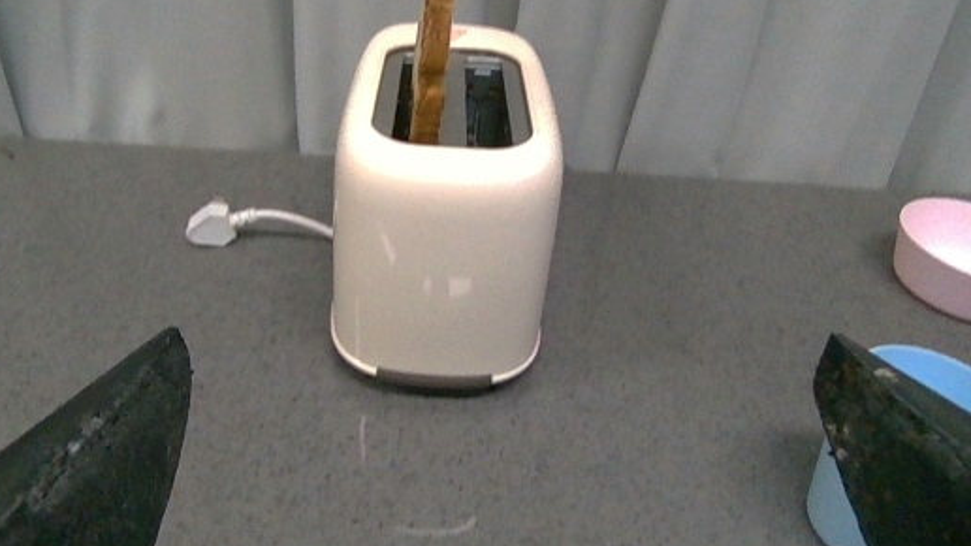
how much do i slide the jaws over and up or down so they're lined up on the cup
Report lengths in centimetres. Format: JSON Use signs: + is right and down. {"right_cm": 26.7, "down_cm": 20.4}
How far forward is the cup, measured from the fingertips along where the gripper points in centimetres? Format: JSON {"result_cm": 21.8}
